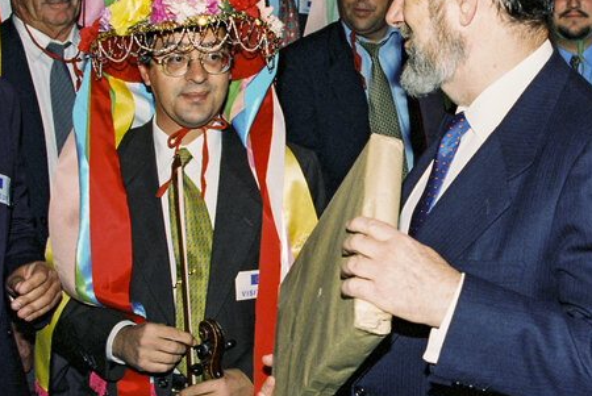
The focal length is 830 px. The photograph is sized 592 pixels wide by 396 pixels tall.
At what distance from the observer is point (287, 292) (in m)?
1.97

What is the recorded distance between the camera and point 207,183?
100 inches

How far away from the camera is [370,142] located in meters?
1.43

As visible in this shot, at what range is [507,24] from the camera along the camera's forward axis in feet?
5.07

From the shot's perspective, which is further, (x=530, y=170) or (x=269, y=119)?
(x=269, y=119)

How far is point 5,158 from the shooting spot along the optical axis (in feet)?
8.51

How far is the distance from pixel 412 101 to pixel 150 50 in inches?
66.5

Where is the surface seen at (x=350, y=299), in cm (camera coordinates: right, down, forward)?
(9, 16, 134)

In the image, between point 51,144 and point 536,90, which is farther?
point 51,144

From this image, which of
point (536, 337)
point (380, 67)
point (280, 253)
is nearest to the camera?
point (536, 337)

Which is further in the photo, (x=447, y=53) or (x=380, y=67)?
(x=380, y=67)

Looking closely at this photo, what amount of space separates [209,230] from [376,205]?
120 centimetres

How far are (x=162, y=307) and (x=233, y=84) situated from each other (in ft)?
2.56

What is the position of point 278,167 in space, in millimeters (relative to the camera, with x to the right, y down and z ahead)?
(-53, -92, 2526)

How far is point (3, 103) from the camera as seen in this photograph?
2.63 m

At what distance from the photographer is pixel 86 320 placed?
248 cm

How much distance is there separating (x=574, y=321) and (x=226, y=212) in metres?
1.32

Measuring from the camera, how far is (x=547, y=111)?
150 centimetres

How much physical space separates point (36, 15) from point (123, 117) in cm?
111

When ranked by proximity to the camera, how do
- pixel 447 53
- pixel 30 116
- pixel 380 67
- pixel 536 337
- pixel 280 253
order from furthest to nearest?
pixel 380 67 → pixel 30 116 → pixel 280 253 → pixel 447 53 → pixel 536 337

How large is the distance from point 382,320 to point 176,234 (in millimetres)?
1258

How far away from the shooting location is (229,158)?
255 centimetres

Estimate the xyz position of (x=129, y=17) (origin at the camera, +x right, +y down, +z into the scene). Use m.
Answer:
(-0.49, -0.54, 2.50)
